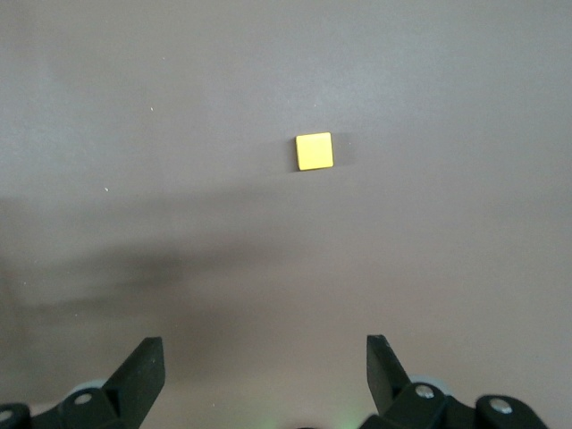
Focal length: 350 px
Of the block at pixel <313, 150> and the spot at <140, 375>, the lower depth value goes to the spot at <140, 375>.
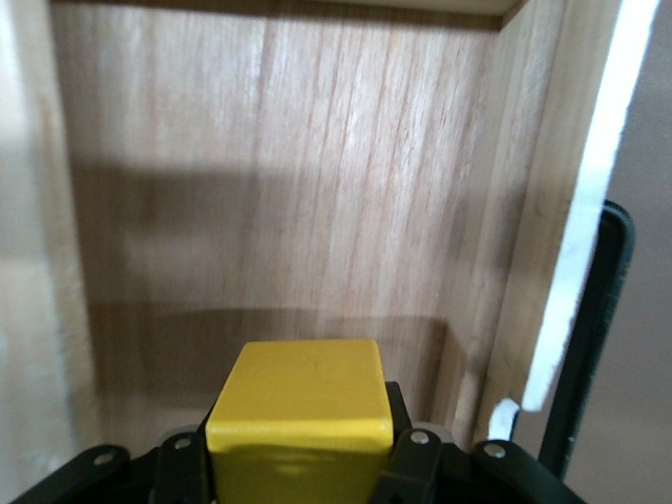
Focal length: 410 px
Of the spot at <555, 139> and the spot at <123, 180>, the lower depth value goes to the spot at <555, 139>.
